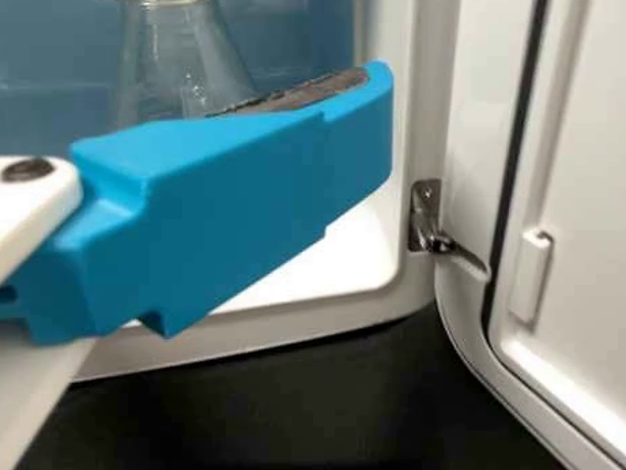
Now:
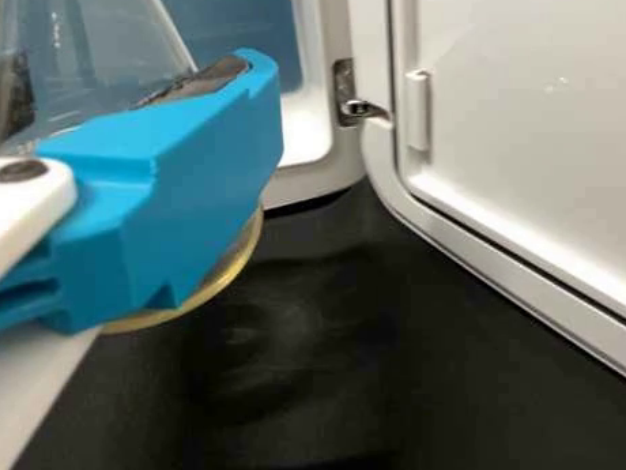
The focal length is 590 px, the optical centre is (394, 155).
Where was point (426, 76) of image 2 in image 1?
[549, 242]
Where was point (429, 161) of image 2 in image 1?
[532, 332]
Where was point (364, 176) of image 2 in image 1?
[427, 304]
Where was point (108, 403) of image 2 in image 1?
out of view
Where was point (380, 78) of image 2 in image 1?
[482, 222]
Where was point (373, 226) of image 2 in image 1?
[441, 380]
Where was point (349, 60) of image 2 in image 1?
[435, 183]
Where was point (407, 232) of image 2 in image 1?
[484, 394]
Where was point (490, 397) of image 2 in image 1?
out of view
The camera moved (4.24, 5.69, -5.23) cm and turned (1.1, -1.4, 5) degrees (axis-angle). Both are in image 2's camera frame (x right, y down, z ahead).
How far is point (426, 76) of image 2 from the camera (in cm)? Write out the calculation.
In image 1: (549, 242)
Lens distortion: small
Without the rotation = (549, 242) rotated by (-1.1, 1.4, -5) degrees = (573, 240)
Parallax in y = 240 - 76 = 164 px
Pixels from centre = 240 - 155 = 85 px
Depth = (focal length * move down - pixels from centre * move ahead) / parallax = (590 * 5.69 - 85 * (-5.23)) / 164 = (3357.1 - (-444.55)) / 164 = 3801.65 / 164 = 23.2 cm
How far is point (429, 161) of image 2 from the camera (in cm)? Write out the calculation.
In image 1: (532, 332)
Lens distortion: small
Without the rotation = (532, 332) rotated by (-1.1, 1.4, -5) degrees = (564, 332)
Parallax in y = 332 - 161 = 171 px
Pixels from centre = 332 - 155 = 177 px
Depth = (focal length * move down - pixels from centre * move ahead) / parallax = (590 * 5.69 - 177 * (-5.23)) / 171 = (3357.1 - (-925.71)) / 171 = 4282.81 / 171 = 25.0 cm
